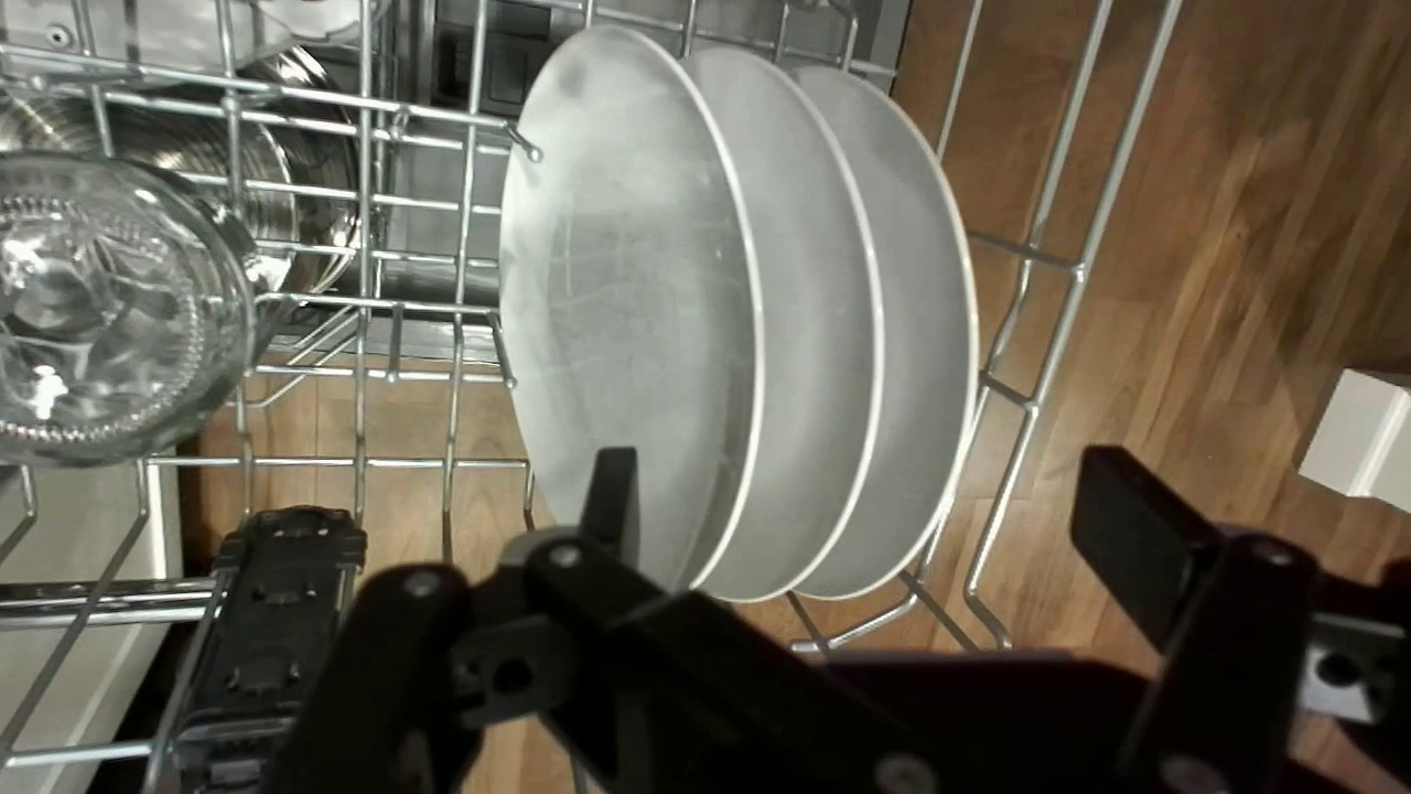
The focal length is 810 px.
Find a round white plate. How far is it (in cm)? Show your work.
Position in the image: (913, 216)
Edges: (886, 96), (887, 579)
Span in the image = √((887 - 886)² + (579 - 96)²) = 483 px
Real span ≈ 15.1 cm
Depth = focal length · real span / span in the image = 810 · 15.1 / 483 = 25.3 cm
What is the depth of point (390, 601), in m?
0.104
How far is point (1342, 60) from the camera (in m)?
1.161
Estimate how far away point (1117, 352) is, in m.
1.258
